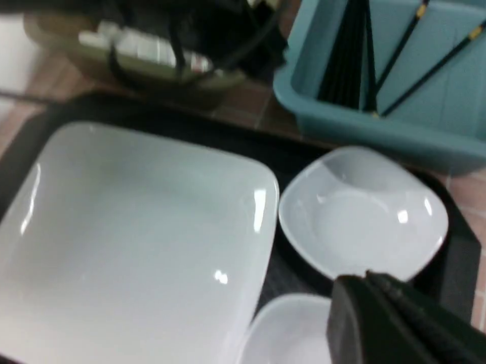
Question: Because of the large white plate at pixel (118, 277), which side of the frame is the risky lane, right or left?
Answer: left

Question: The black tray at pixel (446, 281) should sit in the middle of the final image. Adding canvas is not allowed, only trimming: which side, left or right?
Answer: left

